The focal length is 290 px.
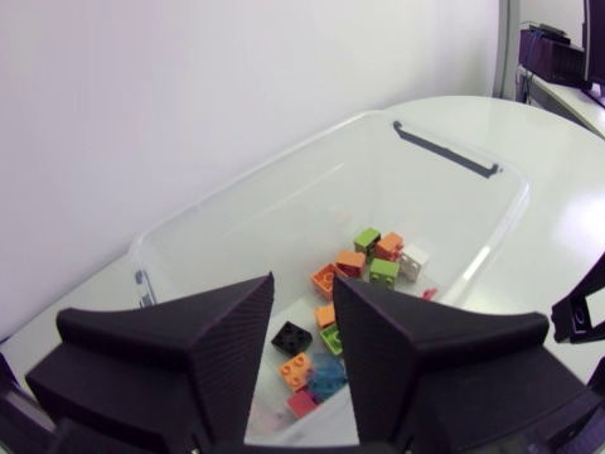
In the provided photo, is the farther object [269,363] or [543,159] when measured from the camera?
[543,159]

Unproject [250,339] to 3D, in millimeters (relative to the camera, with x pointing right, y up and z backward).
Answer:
(-15, -33, -78)

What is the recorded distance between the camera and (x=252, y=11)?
0.371m

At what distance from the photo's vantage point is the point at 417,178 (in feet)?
0.937

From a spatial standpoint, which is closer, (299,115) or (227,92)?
(227,92)

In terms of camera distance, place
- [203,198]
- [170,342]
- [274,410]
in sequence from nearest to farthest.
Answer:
[170,342] < [203,198] < [274,410]

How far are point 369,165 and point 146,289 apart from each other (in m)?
0.256

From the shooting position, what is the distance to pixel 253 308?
0.082 metres

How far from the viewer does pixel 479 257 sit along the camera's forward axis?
0.456 ft

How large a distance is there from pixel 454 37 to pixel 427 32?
0.209 m

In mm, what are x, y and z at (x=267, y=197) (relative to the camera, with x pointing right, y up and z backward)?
(-31, 26, -252)

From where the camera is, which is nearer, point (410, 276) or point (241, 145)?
point (410, 276)

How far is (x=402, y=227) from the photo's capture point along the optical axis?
13.48 inches

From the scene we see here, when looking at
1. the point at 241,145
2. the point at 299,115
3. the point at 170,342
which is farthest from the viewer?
the point at 299,115

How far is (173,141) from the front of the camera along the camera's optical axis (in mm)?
418

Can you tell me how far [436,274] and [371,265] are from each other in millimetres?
85

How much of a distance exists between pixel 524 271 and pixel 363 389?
0.366 metres

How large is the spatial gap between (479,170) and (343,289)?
0.203m

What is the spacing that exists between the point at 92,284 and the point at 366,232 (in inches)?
18.46

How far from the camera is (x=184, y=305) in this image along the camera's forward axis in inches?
2.53

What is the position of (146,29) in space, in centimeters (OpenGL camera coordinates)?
(-22.5, 27.8, -29.2)

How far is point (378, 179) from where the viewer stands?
1.065 ft

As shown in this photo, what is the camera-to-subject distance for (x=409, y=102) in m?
0.691
